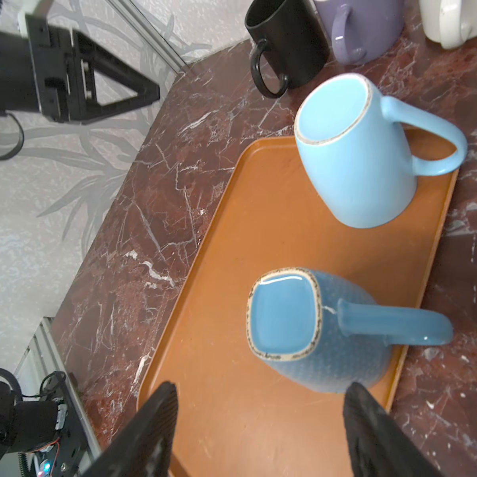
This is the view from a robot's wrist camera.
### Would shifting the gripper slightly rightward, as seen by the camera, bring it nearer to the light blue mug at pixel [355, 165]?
yes

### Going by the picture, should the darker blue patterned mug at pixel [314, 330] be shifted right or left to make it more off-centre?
right

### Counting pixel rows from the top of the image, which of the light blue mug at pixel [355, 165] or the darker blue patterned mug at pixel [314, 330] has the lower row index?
the light blue mug

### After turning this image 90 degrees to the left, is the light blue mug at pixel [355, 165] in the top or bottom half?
top

